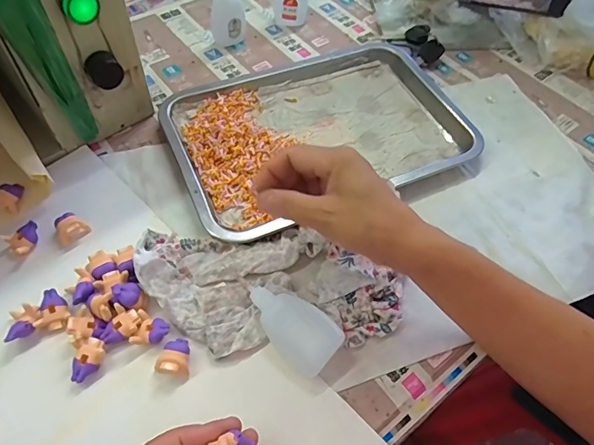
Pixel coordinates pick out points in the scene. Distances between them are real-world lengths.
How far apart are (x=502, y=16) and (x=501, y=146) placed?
236mm

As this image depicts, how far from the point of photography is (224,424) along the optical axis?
0.284m

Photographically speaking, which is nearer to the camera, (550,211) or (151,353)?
(151,353)

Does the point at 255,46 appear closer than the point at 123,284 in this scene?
No

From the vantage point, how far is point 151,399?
0.332m

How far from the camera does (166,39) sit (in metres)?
0.575

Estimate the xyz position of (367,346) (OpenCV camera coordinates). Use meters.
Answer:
(0.057, 0.101, 0.361)

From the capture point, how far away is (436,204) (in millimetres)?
442

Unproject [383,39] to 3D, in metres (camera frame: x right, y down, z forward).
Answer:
(0.115, -0.243, 0.587)

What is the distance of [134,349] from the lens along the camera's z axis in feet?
1.127

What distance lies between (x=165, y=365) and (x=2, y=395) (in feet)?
0.401

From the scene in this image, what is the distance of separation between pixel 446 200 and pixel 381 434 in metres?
0.232

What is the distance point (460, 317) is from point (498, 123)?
0.938 ft

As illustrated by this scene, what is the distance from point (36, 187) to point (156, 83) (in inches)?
7.48

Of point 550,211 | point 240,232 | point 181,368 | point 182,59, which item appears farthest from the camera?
point 182,59

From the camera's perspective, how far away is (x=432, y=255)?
300 mm

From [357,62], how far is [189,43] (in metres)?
0.219

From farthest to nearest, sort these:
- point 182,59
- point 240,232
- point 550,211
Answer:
point 182,59 > point 550,211 > point 240,232

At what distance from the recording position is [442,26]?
0.593 meters

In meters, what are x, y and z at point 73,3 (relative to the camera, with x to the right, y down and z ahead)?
(-0.179, -0.176, 0.354)

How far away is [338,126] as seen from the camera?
501 millimetres

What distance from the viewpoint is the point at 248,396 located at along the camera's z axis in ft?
1.114

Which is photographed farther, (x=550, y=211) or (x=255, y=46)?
(x=255, y=46)
